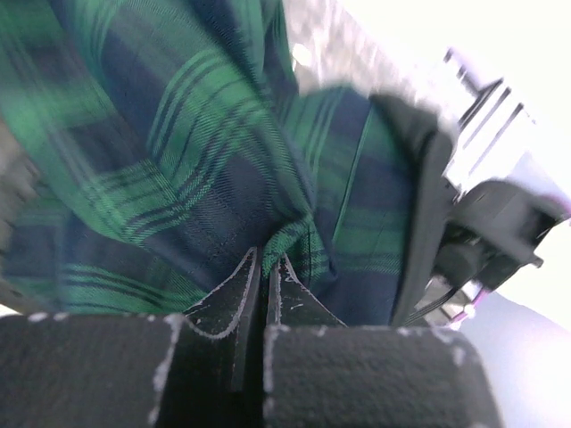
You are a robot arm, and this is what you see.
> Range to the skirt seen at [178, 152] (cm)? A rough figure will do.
About 17cm.
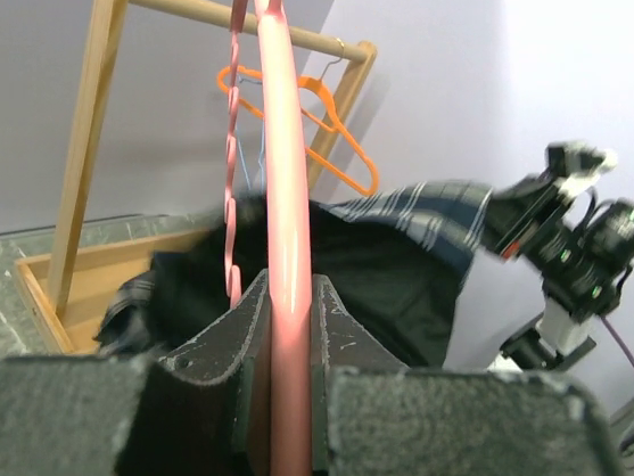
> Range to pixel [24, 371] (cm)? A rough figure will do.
About 3cm.
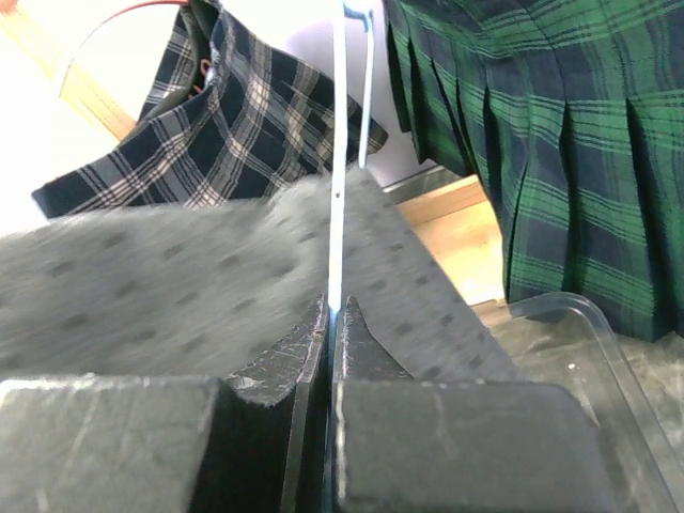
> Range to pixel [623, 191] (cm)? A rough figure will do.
About 32cm.
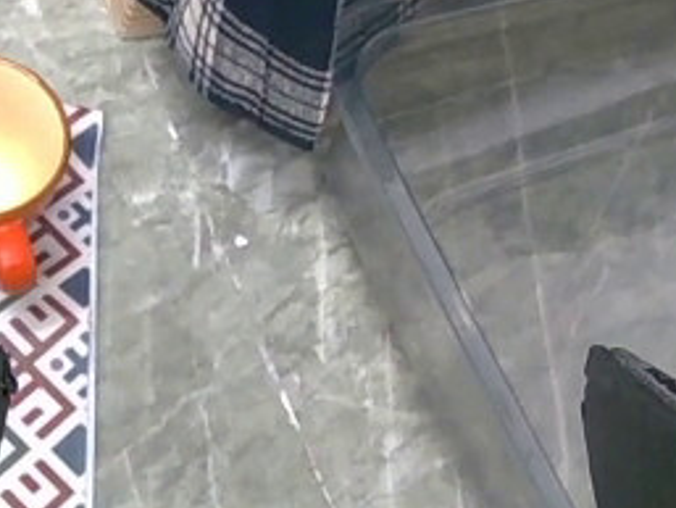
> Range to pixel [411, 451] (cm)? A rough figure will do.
About 42cm.
